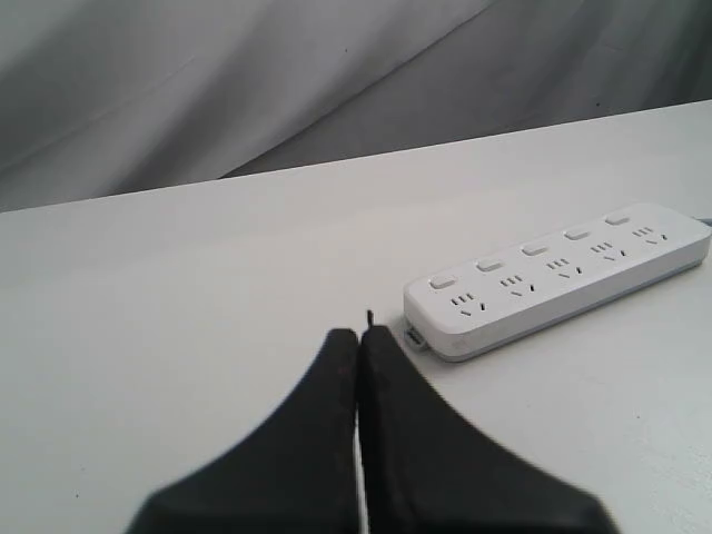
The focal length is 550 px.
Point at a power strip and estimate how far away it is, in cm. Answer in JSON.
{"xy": [556, 277], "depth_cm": 38.9}
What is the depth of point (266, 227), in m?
0.556
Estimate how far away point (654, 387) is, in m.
0.341
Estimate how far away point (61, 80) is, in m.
0.821
